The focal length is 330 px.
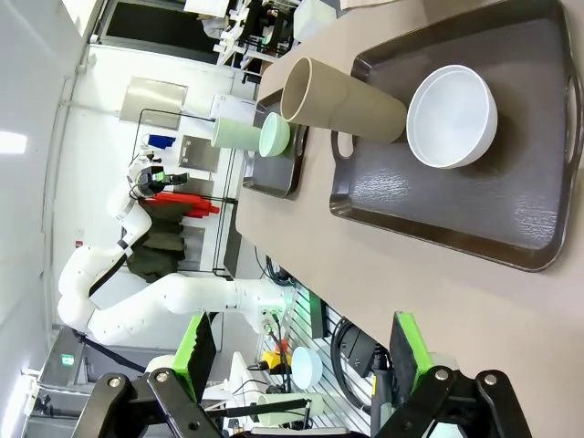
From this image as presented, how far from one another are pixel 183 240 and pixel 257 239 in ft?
12.11

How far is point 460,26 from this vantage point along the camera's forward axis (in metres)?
0.33

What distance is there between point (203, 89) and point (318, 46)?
374.7 centimetres

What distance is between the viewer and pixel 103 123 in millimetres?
3628

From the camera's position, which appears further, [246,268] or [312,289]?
[246,268]

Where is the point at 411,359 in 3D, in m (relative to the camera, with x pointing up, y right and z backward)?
(-0.047, 0.042, -0.106)

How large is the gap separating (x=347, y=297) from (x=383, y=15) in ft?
1.62

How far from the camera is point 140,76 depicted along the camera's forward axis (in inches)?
144.39

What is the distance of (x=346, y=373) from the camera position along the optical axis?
0.73 metres

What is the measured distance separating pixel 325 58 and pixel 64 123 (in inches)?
162.89

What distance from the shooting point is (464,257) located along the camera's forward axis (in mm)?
330

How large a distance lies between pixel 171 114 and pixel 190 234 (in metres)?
1.66

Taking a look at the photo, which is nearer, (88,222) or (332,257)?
(332,257)

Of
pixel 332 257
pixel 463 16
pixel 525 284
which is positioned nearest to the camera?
pixel 525 284

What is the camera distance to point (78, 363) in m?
3.81

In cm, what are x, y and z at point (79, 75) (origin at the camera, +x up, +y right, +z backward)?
(195.5, -276.2, -336.0)

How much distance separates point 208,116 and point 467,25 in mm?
4177

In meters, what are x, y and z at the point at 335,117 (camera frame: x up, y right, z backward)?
(0.132, 0.051, -0.385)

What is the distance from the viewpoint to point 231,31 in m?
2.79

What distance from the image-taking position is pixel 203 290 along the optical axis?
36.93 inches

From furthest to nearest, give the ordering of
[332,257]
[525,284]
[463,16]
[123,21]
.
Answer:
[123,21], [332,257], [463,16], [525,284]

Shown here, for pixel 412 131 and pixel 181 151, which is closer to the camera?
pixel 412 131

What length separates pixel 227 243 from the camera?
15.319 ft
